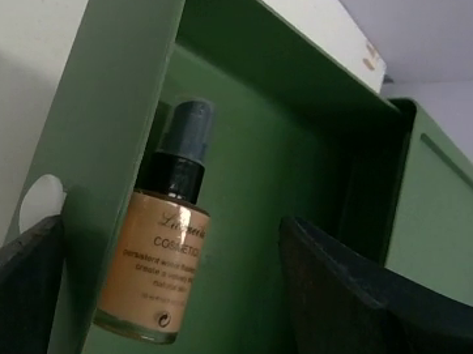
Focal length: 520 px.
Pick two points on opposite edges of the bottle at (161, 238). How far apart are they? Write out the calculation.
Actual size ~ 9.8 cm
Endpoints: (132, 338), (202, 100)
Size in pixels = sqrt((202 - 132)**2 + (338 - 100)**2) = 248 px
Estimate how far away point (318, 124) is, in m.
0.276
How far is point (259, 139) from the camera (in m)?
0.259
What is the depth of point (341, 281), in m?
0.093
